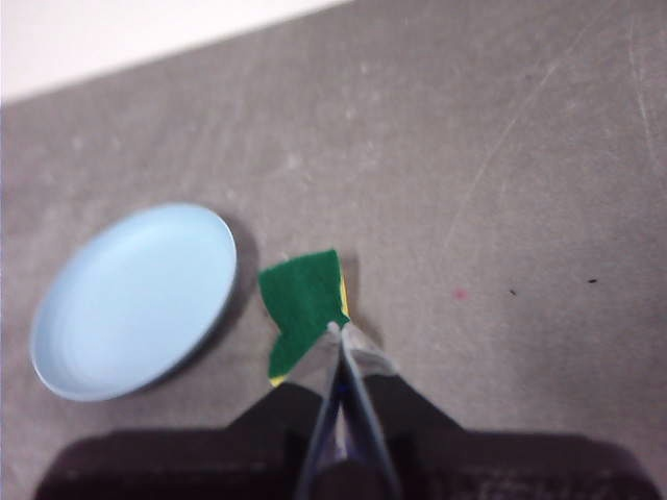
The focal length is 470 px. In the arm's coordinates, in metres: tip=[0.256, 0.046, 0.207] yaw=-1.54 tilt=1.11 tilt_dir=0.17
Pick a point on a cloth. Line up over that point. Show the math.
Cloth: pixel (303, 306)
Spot straight below the gripper: below the image
Gap right in the image ≈ -0.070 m
Gap up in the image ≈ 0.127 m
Image right, in the arm's axes = (cos(yaw), sin(yaw)) = (cos(-1.54), sin(-1.54)) = (0.031, -1.000)
Image up, in the arm's axes = (-sin(yaw), cos(yaw)) = (1.000, 0.031)
Move = gap right × image right + gap up × image up = -0.070 × (0.031, -1.000) + 0.127 × (1.000, 0.031) = (0.125, 0.074) m
New position = tip + move = (0.256, 0.046) + (0.125, 0.074) = (0.381, 0.120) m
Length of the move = √(0.125² + 0.074²) = 0.145 m
Lined up before the move (within 0.02 m)? 0.145 ≥ 0.02, so no
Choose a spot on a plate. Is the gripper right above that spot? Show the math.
Plate: pixel (133, 298)
Spot straight below the gripper: below the image
Gap right in the image ≈ -0.250 m
Gap up in the image ≈ 0.188 m
Image right, in the arm's axes = (cos(yaw), sin(yaw)) = (cos(-1.54), sin(-1.54)) = (0.031, -1.000)
Image up, in the arm's axes = (-sin(yaw), cos(yaw)) = (1.000, 0.031)
Move = gap right × image right + gap up × image up = -0.250 × (0.031, -1.000) + 0.188 × (1.000, 0.031) = (0.180, 0.256) m
New position = tip + move = (0.256, 0.046) + (0.180, 0.256) = (0.436, 0.302) m
Length of the move = √(0.180² + 0.256²) = 0.313 m
Lined up (within 0.02 m)? 0.313 ≥ 0.02, so no
